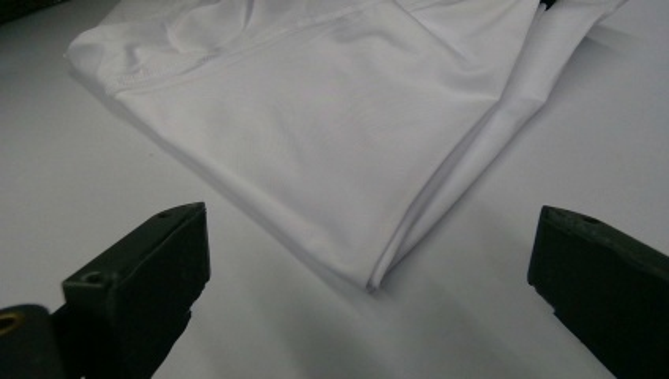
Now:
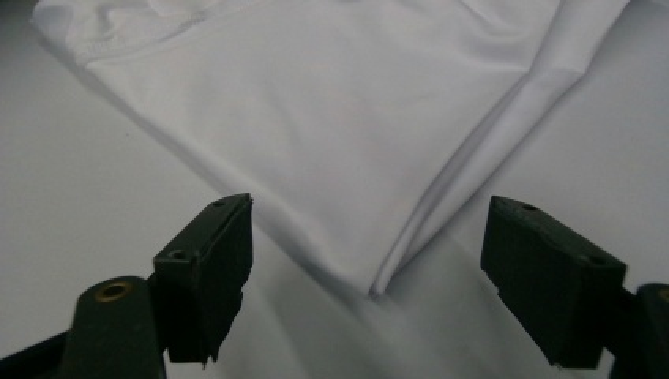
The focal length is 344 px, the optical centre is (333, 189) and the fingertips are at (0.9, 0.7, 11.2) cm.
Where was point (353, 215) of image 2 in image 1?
[350, 222]
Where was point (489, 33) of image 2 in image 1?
[465, 69]
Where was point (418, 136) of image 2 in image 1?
[405, 156]
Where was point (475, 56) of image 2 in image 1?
[453, 87]
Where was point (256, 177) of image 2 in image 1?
[267, 191]
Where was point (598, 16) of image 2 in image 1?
[554, 55]
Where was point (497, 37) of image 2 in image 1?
[472, 71]
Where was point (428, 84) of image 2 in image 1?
[413, 111]
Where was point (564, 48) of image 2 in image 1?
[528, 80]
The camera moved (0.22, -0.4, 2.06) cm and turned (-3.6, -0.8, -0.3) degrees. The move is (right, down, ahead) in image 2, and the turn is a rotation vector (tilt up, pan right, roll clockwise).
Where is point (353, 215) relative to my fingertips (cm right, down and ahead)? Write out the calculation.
In image 1: (350, 222)
Lens distortion: small
Without the rotation = (350, 222) rotated by (3.6, 0.8, 0.3) degrees = (355, 200)
Disparity in y = 200 - 215 = -15 px
Pixels from centre = 200 - 189 = 11 px
Depth = (focal length * move down - pixels from centre * move ahead) / disparity = (344 * (-0.4) - 11 * 2.06) / (-15) = (-137.6 - 22.66) / (-15) = -160.26 / (-15) = 10.7 cm
Right of the camera = (x - centre x) * depth / focal length = (353 - 333) * 10.7 / 344 = 0.6 cm
Down from the camera = (y - centre y) * depth / focal length = (215 - 189) * 10.7 / 344 = 0.8 cm
Offset = (right, down, depth) - fingertips = (0.6, 0.8, 10.7) - (0.9, 0.7, 11.2) = (-0.3, 0.1, -0.5) cm
Would the fingertips close on that exact spot? yes
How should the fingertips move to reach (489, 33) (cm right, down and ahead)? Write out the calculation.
In image 1: (465, 69)
Lens distortion: small
Without the rotation = (465, 69) rotated by (3.6, 0.8, 0.3) degrees = (475, 44)
Disparity in x = 475 - 489 = -14 px
Pixels from centre = 475 - 333 = 142 px
Depth = (focal length * move right - pixels from centre * move ahead) / disparity = (344 * 0.22 - 142 * 2.06) / (-14) = (75.68 - 292.52) / (-14) = -216.84 / (-14) = 15.5 cm
Right of the camera = (x - centre x) * depth / focal length = (489 - 333) * 15.5 / 344 = 7.0 cm
Down from the camera = (y - centre y) * depth / focal length = (33 - 189) * 15.5 / 344 = -7.0 cm
Offset = (right, down, depth) - fingertips = (7.0, -7.0, 15.5) - (0.9, 0.7, 11.2) = (6.1, -7.7, 4.3) cm
Would the fingertips close on that exact spot? no
